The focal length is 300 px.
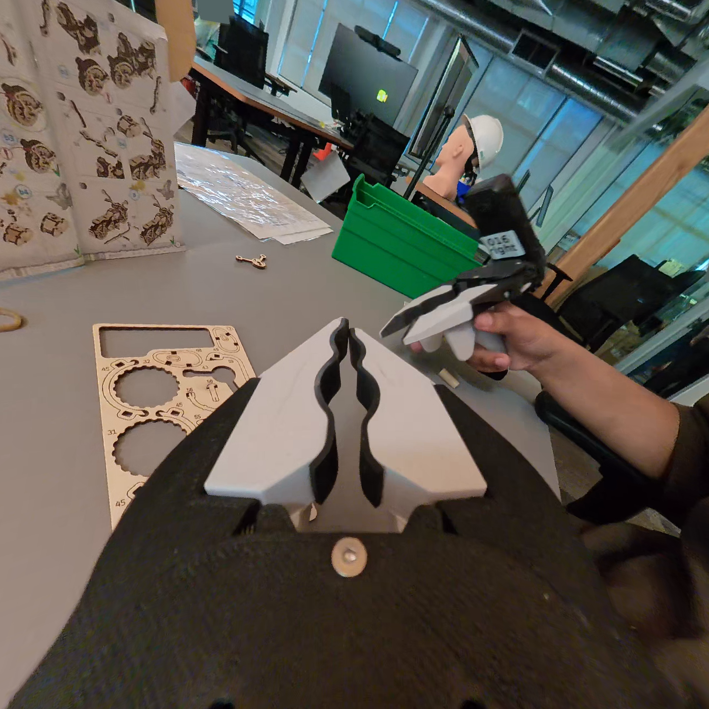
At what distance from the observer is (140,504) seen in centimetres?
6.1

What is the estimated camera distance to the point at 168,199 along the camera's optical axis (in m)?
0.27

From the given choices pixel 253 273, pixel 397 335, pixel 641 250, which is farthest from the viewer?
pixel 641 250

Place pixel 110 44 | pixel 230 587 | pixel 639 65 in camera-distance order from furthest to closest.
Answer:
pixel 639 65
pixel 110 44
pixel 230 587

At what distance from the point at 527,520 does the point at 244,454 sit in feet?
0.21

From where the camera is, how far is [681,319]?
9.435 ft

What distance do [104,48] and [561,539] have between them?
34.8 cm

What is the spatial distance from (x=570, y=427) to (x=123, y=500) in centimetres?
45.3

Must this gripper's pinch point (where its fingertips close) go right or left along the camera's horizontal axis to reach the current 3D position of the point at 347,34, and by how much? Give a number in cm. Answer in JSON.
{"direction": "left", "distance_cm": 11.2}

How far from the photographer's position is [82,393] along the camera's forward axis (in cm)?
16.3

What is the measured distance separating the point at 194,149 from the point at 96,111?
16.13 inches

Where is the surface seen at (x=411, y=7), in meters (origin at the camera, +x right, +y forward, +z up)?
(0.952, 4.934, 5.749)

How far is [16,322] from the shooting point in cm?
17.3

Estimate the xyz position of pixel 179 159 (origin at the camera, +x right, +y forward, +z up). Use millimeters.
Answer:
(-276, 470, 308)

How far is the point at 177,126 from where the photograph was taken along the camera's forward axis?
6.642ft

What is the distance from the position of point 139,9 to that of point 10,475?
315 millimetres

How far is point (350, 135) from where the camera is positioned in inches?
121.93

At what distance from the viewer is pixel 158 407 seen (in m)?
0.17

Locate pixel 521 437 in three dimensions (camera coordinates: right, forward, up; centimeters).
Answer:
(19.4, 34.5, -9.6)

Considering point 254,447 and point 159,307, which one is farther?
point 159,307

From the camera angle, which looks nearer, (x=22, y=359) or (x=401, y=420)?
(x=401, y=420)

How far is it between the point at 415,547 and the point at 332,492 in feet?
0.49

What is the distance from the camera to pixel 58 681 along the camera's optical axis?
41 millimetres

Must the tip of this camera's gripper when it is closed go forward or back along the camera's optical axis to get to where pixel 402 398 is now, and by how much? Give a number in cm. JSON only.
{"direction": "back", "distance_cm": 6.3}

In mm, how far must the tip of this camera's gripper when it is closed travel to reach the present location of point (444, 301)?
185

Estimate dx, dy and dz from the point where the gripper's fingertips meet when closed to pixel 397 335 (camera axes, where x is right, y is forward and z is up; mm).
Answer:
(54, 226, 9)

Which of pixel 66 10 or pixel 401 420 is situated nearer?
pixel 401 420
